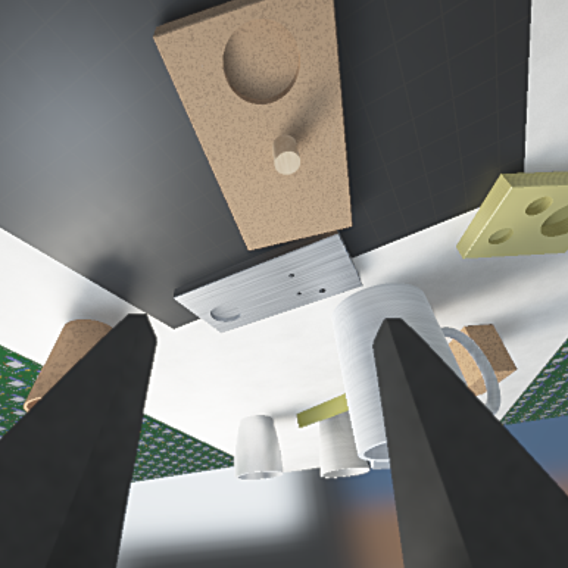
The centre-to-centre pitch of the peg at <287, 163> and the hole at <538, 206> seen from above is 18 centimetres.
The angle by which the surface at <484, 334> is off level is 90°.
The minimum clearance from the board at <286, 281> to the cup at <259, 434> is 29 centimetres.
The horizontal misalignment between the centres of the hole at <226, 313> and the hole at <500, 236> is 22 centimetres.
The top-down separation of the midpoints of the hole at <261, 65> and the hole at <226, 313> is 20 centimetres.
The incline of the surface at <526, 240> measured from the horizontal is 0°.
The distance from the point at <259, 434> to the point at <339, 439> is 12 centimetres.
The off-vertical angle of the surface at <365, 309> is 2°.
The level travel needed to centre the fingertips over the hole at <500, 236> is 19 centimetres.
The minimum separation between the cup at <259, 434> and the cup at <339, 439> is 6 centimetres.
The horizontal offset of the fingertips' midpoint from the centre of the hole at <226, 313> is 16 centimetres.
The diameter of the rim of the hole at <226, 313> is 3 centimetres.
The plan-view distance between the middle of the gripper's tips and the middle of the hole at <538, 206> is 19 centimetres.
